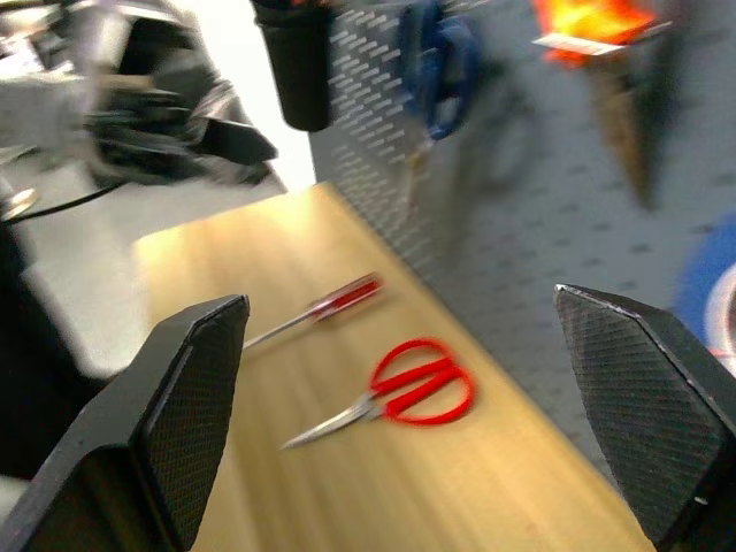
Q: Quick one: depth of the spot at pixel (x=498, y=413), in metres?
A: 0.369 m.
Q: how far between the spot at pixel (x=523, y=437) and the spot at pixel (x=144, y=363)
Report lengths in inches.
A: 13.4 in.
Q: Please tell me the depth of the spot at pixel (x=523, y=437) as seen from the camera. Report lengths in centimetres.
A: 35.0 cm.
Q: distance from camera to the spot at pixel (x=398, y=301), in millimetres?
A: 488 mm.
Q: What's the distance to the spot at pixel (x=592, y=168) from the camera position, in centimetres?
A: 25.3 cm.
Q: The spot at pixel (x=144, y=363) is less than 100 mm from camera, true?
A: Yes.
